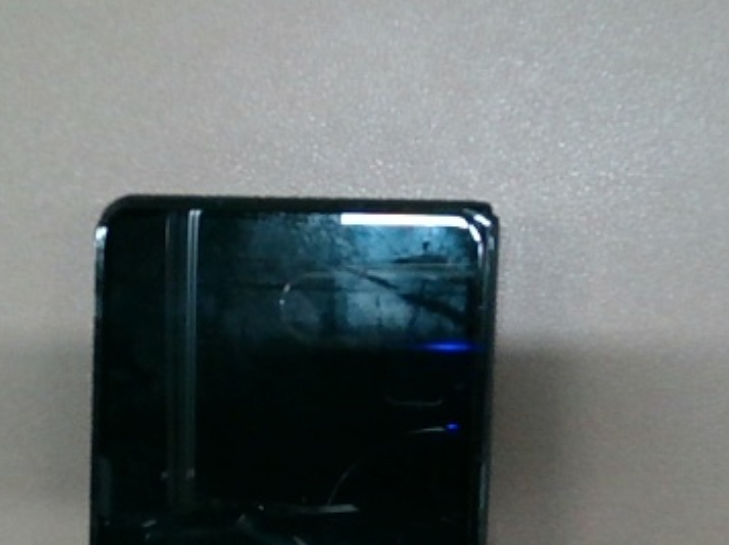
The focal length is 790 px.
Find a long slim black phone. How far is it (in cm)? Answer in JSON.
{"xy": [293, 345], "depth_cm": 13.0}
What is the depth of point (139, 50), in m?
0.143
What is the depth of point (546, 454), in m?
0.142
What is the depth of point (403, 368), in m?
0.128
